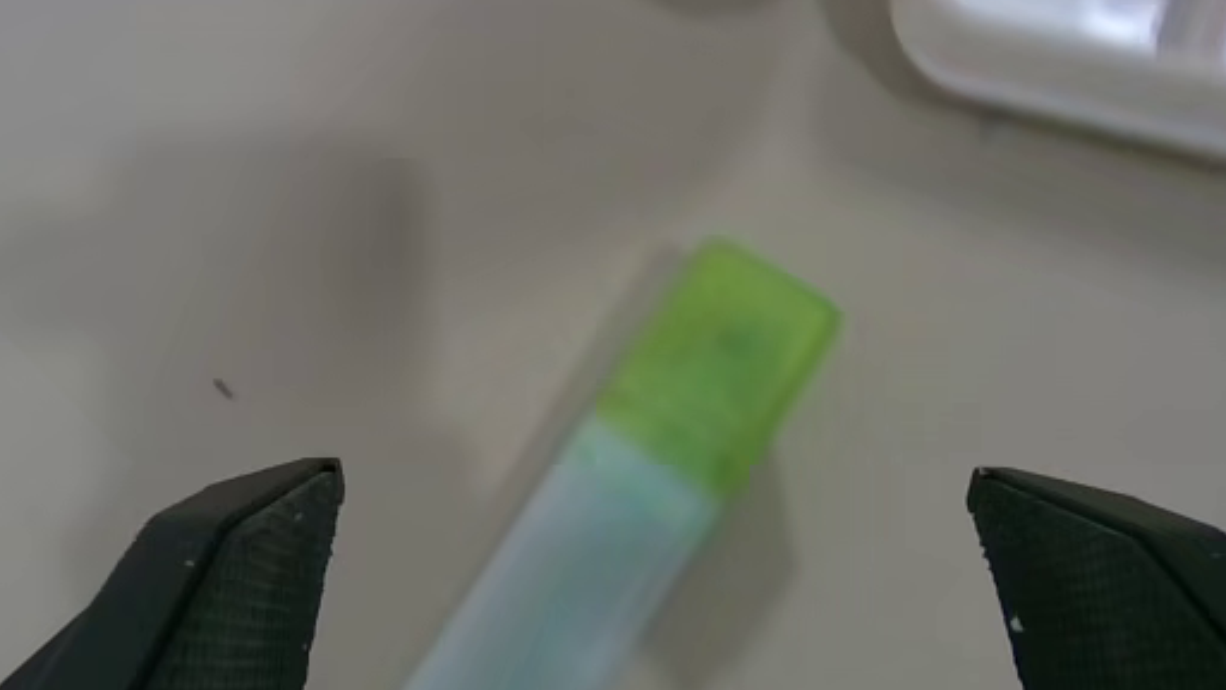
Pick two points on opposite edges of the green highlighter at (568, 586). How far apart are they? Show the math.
True size ~ 2.4 cm
Endpoints: (504, 544), (640, 634)
Apparent size = sqrt((640 - 504)**2 + (634 - 544)**2) = 163 px
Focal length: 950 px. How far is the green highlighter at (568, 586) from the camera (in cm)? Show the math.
Distance from the camera = focal length * true size / apparent size = 950 * 2.4 / 163 = 14.0 cm
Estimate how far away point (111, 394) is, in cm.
17.0
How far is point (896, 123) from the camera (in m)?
0.149
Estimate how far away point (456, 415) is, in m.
0.154
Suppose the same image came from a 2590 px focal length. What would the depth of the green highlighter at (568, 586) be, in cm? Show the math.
Distance from the camera = focal length * true size / apparent size = 2590 * 2.4 / 163 = 38.1 cm
